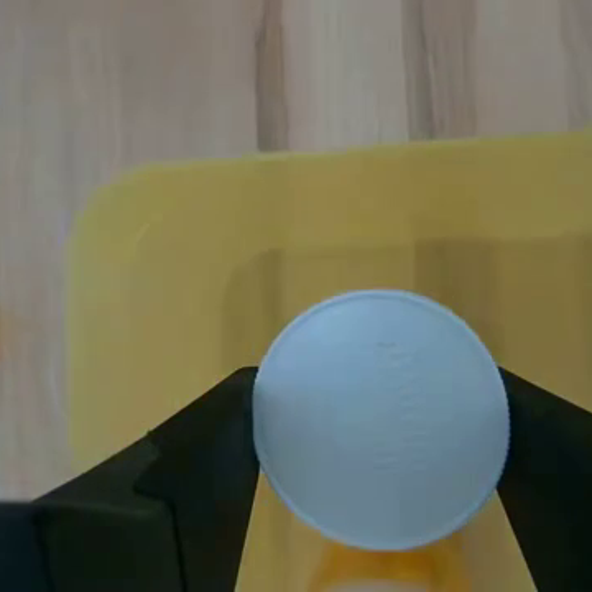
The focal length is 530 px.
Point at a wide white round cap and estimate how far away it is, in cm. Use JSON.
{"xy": [380, 402], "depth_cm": 9.1}
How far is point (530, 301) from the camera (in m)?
0.15
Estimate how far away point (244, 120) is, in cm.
17.0
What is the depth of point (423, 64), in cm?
16.3
